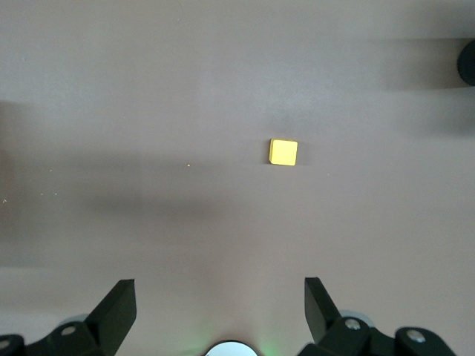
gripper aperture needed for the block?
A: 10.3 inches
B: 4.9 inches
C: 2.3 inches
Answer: C
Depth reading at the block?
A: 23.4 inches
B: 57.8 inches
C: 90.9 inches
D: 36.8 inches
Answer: A
